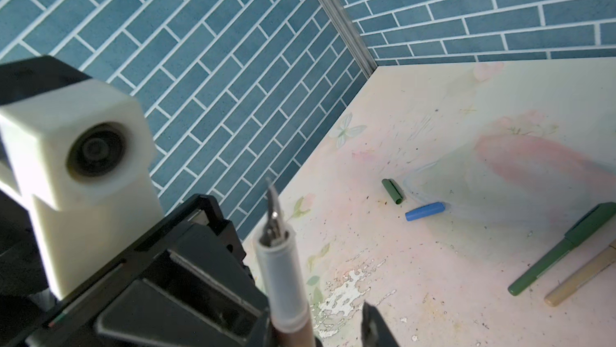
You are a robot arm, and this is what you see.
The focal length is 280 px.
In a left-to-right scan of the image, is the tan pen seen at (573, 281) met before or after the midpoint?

After

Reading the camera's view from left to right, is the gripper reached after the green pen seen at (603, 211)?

No

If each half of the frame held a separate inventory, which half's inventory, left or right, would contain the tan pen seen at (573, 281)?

Right

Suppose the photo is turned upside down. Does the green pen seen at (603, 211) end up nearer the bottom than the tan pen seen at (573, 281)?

Yes

